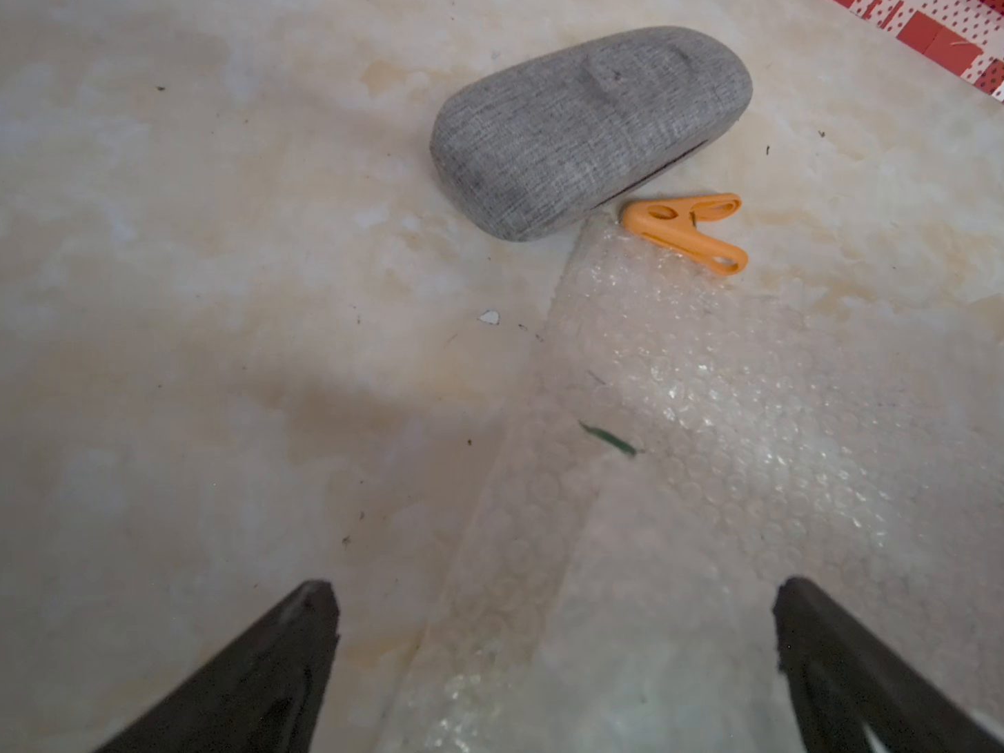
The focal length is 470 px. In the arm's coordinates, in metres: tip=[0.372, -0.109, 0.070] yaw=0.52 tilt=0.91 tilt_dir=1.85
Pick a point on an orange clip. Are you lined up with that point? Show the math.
Orange clip: at (687, 234)
Where the gripper would land if it went straight down: (498, 588)
Error right in the image ≈ 0.075 m
Error up in the image ≈ 0.130 m
Image right, in the arm's axes = (cos(yaw), sin(yaw)) = (cos(0.52), sin(0.52)) = (0.868, 0.497)
Image up, in the arm's axes = (-sin(yaw), cos(yaw)) = (-0.497, 0.868)
Move = error right * image right + error up * image up = 0.075 * (0.868, 0.497) + 0.130 * (-0.497, 0.868) = (0.000, 0.150) m
Goal = tip + move = (0.372, -0.109) + (0.000, 0.150) = (0.372, 0.041) m
Distance to move = sqrt(0.000^2 + 0.150^2) = 0.150 m
Lined up (within 0.02 m)? 0.150 >= 0.02, so no
